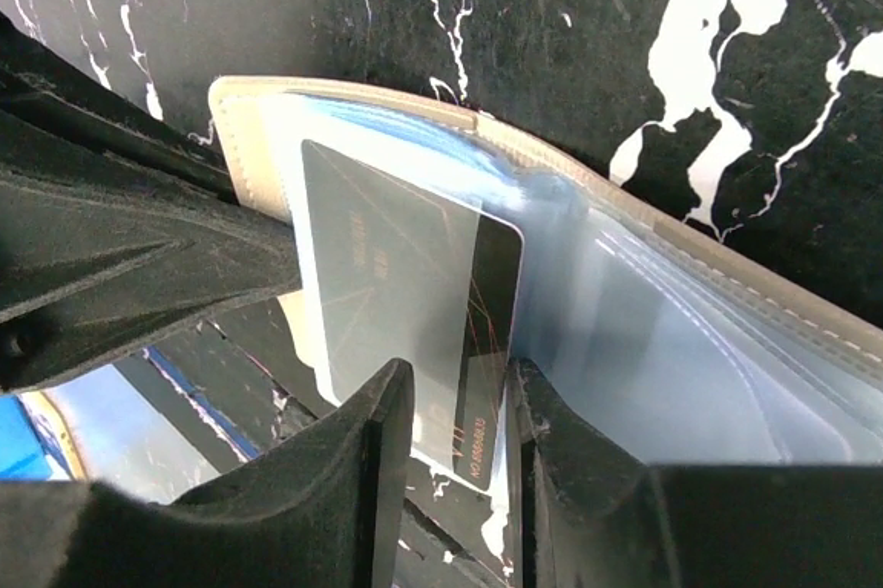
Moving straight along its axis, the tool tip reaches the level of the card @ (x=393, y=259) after 0.6 inches.
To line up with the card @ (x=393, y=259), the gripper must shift left.
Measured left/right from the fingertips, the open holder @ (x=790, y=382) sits 2.2 inches to the right.
